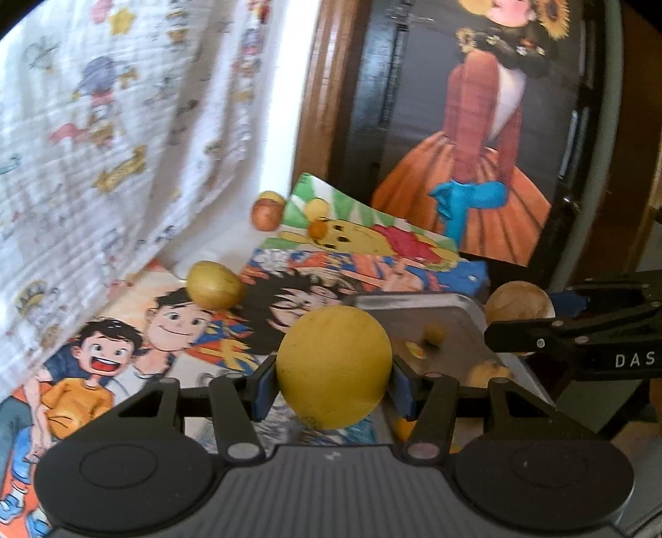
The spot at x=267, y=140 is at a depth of 601 mm.
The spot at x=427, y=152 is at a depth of 785 mm.
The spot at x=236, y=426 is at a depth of 70 mm.
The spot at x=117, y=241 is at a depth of 249 mm.
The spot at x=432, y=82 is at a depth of 678 mm.
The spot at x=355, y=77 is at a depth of 687 mm.
